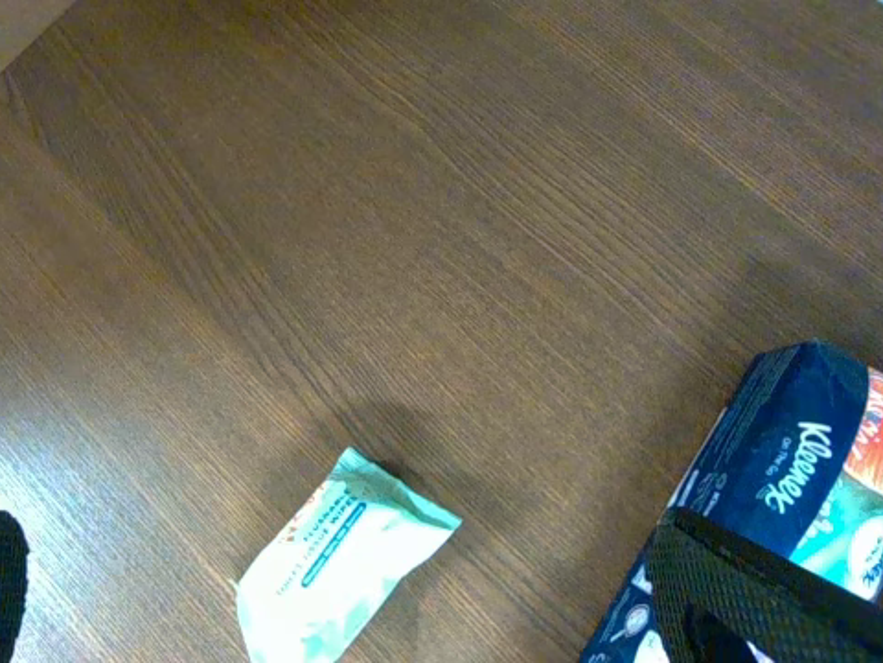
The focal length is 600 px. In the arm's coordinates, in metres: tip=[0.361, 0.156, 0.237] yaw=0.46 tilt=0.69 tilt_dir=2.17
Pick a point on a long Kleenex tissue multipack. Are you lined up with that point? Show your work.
Long Kleenex tissue multipack: pixel (814, 476)
Where the gripper would land if it went straight down: (402, 495)
Gap right in the image: about 0.181 m
Gap up in the image: about 0.011 m
Image right, in the arm's axes = (cos(yaw), sin(yaw)) = (cos(0.46), sin(0.46)) = (0.896, 0.444)
Image up, in the arm's axes = (-sin(yaw), cos(yaw)) = (-0.444, 0.896)
Move = gap right * image right + gap up * image up = 0.181 * (0.896, 0.444) + 0.011 * (-0.444, 0.896) = (0.157, 0.090) m
Goal = tip + move = (0.361, 0.156) + (0.157, 0.090) = (0.518, 0.246) m
Distance to move = sqrt(0.157^2 + 0.090^2) = 0.181 m
Lined up (within 0.02 m)? 0.181 >= 0.02, so no
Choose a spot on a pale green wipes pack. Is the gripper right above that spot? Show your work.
Pale green wipes pack: pixel (368, 527)
Where the gripper would land if it went straight down: (402, 495)
Gap right in the image: about -0.016 m
Gap up in the image: about -0.015 m
Image right, in the arm's axes = (cos(yaw), sin(yaw)) = (cos(0.46), sin(0.46)) = (0.896, 0.444)
Image up, in the arm's axes = (-sin(yaw), cos(yaw)) = (-0.444, 0.896)
Move = gap right * image right + gap up * image up = -0.016 * (0.896, 0.444) + (-0.015) * (-0.444, 0.896) = (-0.008, -0.021) m
Goal = tip + move = (0.361, 0.156) + (-0.008, -0.021) = (0.353, 0.135) m
Distance to move = sqrt((-0.008)^2 + (-0.021)^2) = 0.022 m
Lined up (within 0.02 m)? 0.022 >= 0.02, so no
